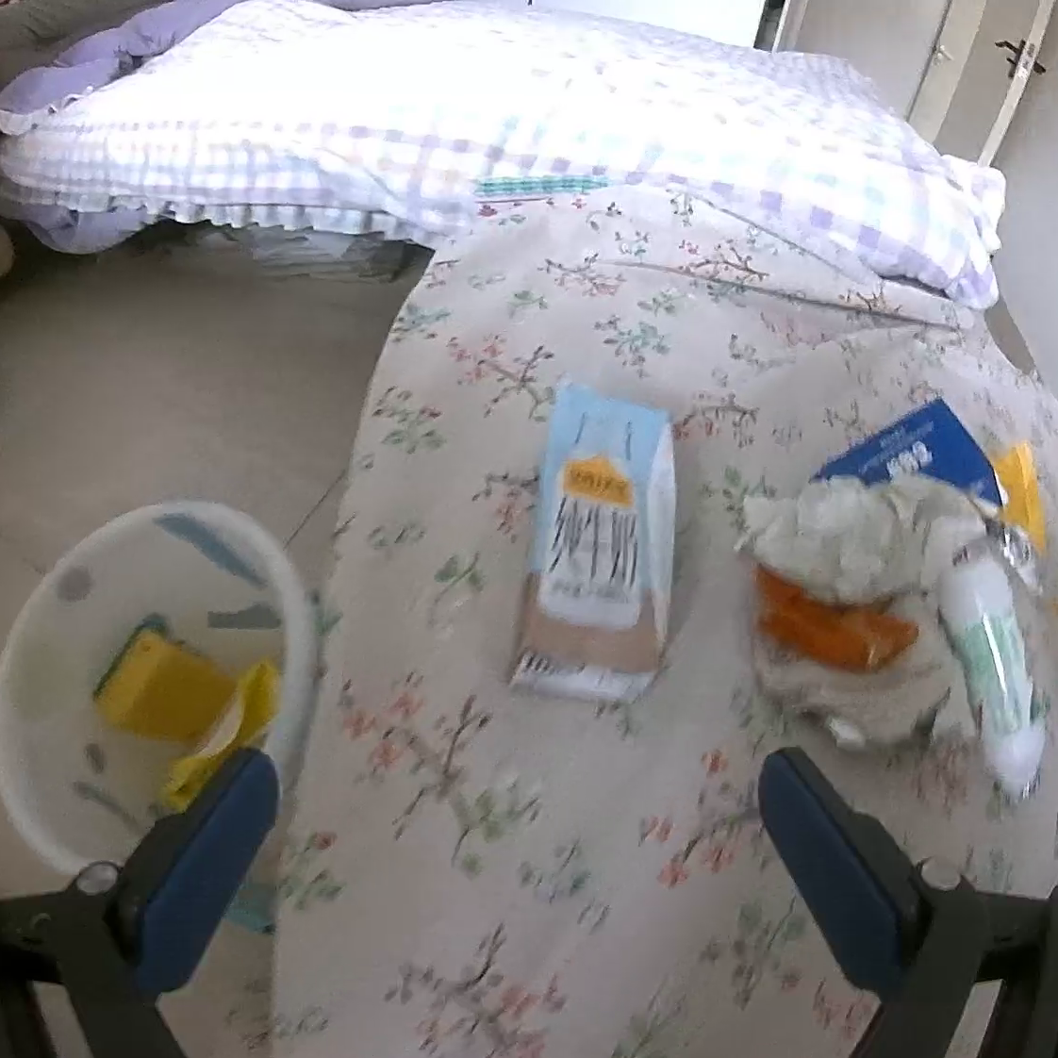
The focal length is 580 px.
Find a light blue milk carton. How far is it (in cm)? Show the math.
Location: (605, 557)
Edge pixels: (534, 534), (674, 554)
Size in the image = sqrt((674 - 534)**2 + (554 - 534)**2) = 141 px
Real size ~ 5.2 cm
Distance from the camera = focal length * real size / size in the image = 580 * 5.2 / 141 = 21.4 cm
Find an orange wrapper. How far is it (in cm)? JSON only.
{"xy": [833, 621], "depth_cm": 20.7}
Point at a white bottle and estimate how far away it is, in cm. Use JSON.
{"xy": [996, 669], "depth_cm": 18.6}
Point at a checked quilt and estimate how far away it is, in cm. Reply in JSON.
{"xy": [444, 131], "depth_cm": 40.0}
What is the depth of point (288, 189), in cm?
47.3
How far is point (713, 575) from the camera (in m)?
0.24
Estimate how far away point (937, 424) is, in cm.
22.8
